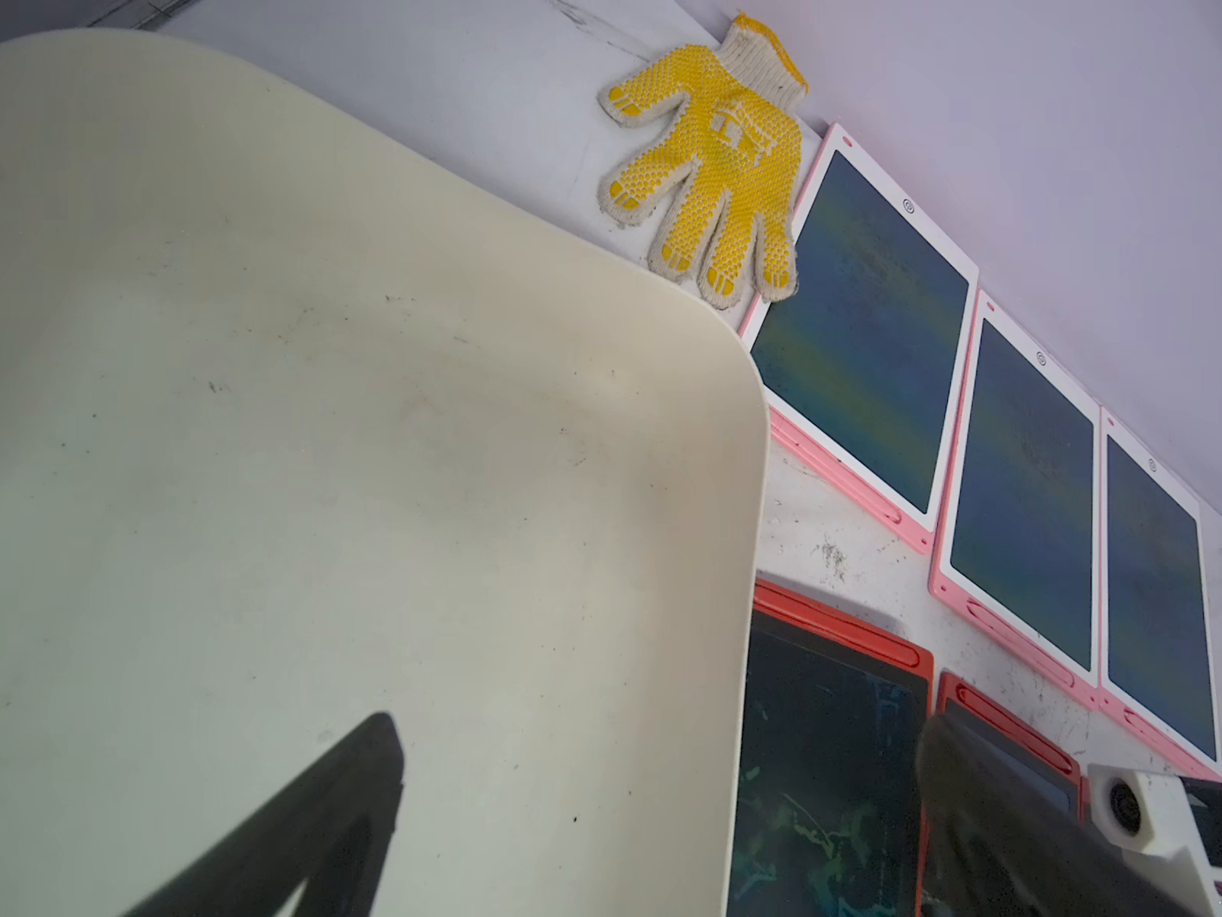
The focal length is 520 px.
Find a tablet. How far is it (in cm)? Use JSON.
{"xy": [1012, 575], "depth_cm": 38.8}
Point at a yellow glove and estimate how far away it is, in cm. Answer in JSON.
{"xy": [727, 150], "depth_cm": 35.9}
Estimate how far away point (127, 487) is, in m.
0.174
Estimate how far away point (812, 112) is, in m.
0.445
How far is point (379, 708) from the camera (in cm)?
19.3
